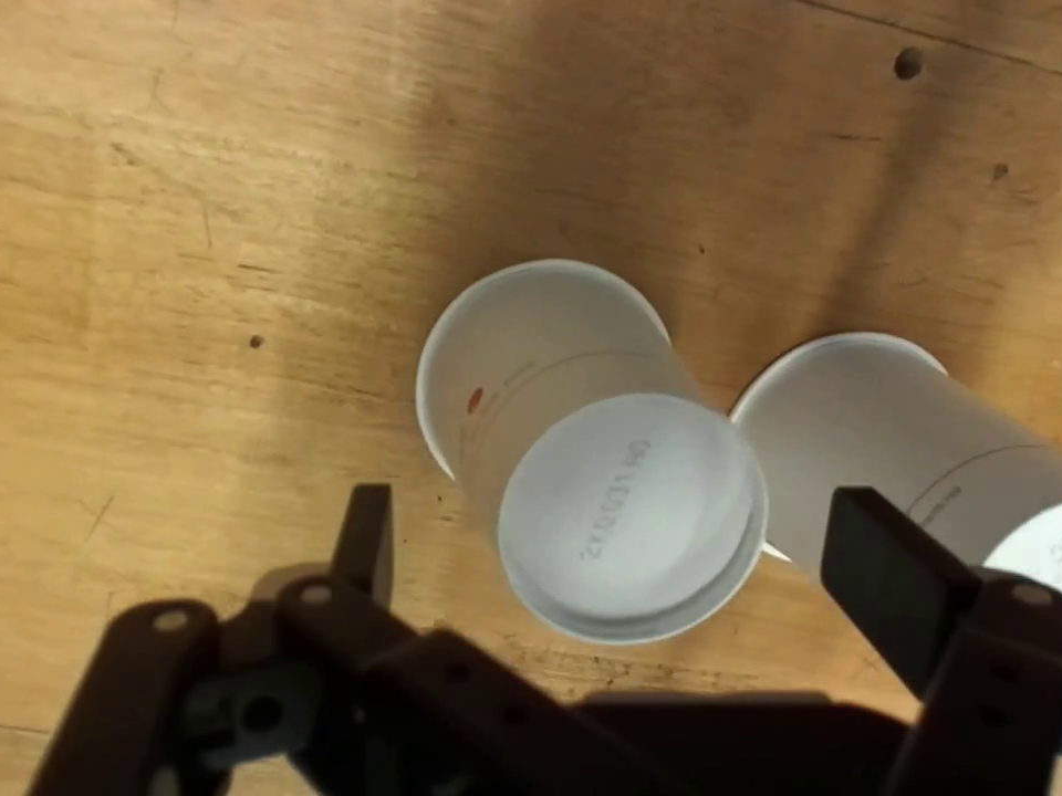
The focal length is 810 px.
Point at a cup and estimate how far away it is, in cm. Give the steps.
Position in the image: (605, 473)
Opposite edges: (477, 518), (695, 387)
Apparent span = sqrt((695 - 477)^2 + (518 - 387)^2) = 254 px
Physical span ≈ 5.8 cm
Depth = focal length * physical span / apparent span = 810 * 5.8 / 254 = 18.5 cm
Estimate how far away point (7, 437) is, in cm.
26.9
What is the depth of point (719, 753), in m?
0.087
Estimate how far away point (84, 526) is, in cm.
28.0
